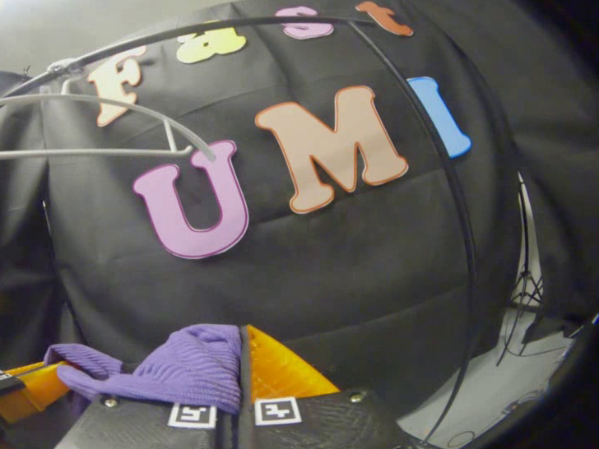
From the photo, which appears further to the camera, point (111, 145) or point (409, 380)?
point (409, 380)

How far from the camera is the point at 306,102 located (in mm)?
623

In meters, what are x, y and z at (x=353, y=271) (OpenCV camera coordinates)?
(0.139, 0.131, 0.642)

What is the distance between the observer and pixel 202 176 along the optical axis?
0.621 m

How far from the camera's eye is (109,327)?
0.519 metres

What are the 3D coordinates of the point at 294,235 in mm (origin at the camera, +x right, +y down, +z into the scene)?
(-10, 30, 632)

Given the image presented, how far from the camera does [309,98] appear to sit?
2.052 feet

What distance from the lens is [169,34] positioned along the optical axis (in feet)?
0.786

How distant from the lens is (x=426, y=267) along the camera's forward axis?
0.656m

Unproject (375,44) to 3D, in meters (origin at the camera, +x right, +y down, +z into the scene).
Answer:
(0.157, -0.334, 0.337)

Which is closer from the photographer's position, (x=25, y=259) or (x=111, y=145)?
(x=25, y=259)

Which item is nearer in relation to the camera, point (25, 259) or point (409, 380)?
point (25, 259)

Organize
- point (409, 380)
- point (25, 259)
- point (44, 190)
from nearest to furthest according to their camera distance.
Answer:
point (25, 259) → point (44, 190) → point (409, 380)

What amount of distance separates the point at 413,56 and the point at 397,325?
965mm

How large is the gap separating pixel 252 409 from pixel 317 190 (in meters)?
0.585

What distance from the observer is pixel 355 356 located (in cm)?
64.5

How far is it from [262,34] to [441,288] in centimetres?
102.7

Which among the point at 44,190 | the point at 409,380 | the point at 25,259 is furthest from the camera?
the point at 409,380

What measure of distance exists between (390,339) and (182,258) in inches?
24.60

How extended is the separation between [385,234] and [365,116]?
345mm

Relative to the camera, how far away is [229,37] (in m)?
0.642

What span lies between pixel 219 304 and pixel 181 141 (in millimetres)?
497

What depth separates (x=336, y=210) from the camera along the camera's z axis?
63.9cm
